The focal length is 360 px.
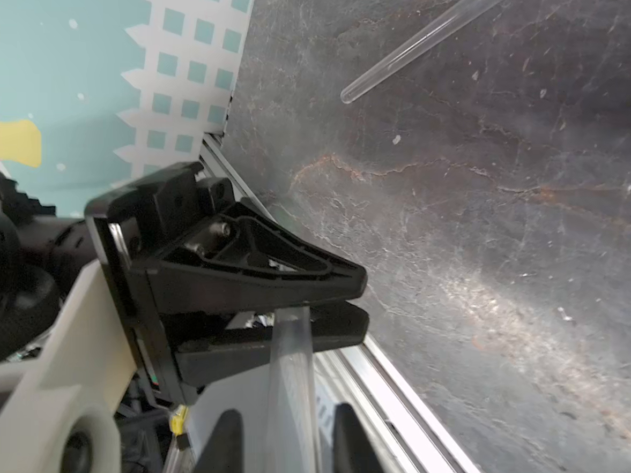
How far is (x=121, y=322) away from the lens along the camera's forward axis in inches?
5.90

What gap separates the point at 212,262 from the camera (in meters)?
0.14

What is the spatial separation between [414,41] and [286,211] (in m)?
0.22

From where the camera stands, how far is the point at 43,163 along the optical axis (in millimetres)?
535

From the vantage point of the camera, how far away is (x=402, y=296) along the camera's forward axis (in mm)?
309

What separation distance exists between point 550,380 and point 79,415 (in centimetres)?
24.4

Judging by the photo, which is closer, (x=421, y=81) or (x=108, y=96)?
(x=421, y=81)

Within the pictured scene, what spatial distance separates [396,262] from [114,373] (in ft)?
0.76

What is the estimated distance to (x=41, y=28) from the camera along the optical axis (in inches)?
17.93

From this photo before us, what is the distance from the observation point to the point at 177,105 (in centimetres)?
60.4

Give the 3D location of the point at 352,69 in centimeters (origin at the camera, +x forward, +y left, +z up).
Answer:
(35.5, -3.4, 15.3)

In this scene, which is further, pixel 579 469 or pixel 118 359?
pixel 579 469

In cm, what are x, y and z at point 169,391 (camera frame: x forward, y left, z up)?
(15.8, 6.7, -6.6)

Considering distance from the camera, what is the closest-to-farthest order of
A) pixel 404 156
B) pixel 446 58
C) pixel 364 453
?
1. pixel 364 453
2. pixel 446 58
3. pixel 404 156

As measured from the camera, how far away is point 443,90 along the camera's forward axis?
0.28 meters

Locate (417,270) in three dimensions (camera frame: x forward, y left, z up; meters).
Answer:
(0.297, -0.080, -0.025)

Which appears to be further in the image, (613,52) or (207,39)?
(207,39)

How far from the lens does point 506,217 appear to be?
24.6 centimetres

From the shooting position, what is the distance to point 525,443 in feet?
0.78

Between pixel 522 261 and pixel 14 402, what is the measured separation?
0.26 meters

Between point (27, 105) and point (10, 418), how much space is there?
0.57m

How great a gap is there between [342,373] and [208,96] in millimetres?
496

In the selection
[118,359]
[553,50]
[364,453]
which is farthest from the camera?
[553,50]
